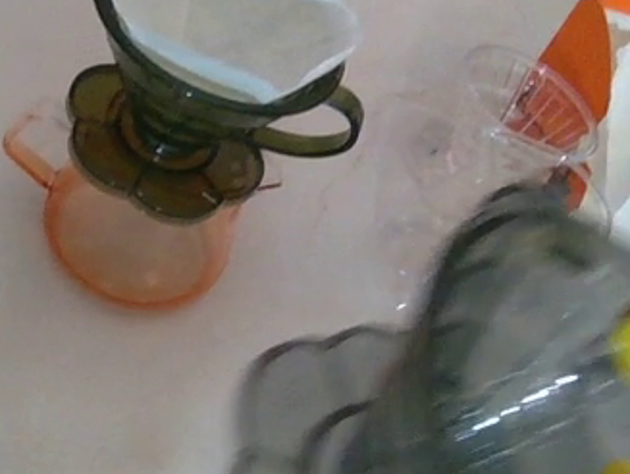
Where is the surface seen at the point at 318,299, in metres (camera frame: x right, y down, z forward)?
(0.001, 0.037, 0.453)

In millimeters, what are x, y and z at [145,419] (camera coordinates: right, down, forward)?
(-81, 87, 358)

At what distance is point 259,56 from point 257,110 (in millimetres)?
26

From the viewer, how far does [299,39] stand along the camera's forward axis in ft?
0.97

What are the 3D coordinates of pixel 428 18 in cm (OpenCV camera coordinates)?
(10.2, -20.0, 70.9)

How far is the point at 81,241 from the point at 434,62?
0.39 meters

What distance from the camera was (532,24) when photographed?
79.2 centimetres

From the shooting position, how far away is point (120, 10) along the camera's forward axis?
25.8 cm

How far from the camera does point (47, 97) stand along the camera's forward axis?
444mm

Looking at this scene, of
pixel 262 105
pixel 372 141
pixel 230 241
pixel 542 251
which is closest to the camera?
pixel 542 251

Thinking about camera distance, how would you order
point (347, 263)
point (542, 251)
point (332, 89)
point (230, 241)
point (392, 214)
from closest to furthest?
point (542, 251) < point (332, 89) < point (230, 241) < point (347, 263) < point (392, 214)

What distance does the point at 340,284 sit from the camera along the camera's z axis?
46.8cm

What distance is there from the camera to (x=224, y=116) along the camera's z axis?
279 millimetres

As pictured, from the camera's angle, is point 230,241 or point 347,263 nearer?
point 230,241

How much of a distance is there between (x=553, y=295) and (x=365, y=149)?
38.0cm

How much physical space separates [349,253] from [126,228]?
0.15 metres

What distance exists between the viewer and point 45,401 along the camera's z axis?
1.111 ft

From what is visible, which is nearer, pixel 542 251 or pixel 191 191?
pixel 542 251

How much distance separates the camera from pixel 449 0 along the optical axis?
74.6cm

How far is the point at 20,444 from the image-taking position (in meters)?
0.32

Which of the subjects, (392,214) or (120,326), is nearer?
(120,326)

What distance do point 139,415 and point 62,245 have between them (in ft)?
0.32

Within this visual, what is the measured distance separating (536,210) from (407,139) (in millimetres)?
414
